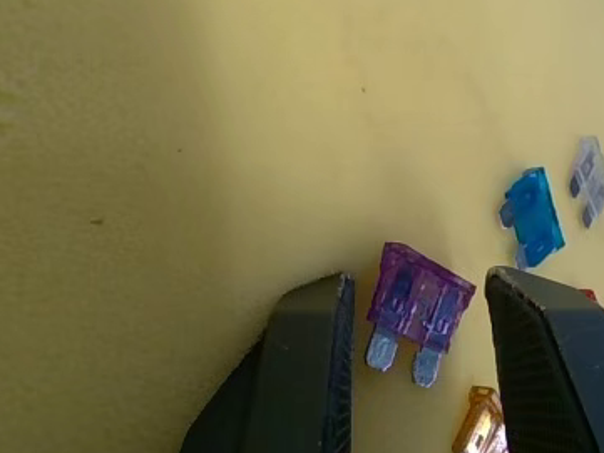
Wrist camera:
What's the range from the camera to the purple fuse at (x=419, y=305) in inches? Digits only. 3.9
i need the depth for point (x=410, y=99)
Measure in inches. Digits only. 4.5
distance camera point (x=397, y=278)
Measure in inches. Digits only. 3.9
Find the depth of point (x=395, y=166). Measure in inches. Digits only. 4.3
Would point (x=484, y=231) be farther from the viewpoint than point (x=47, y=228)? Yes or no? yes
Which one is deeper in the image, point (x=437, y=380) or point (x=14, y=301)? point (x=437, y=380)
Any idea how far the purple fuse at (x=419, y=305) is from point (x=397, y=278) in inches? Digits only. 0.2
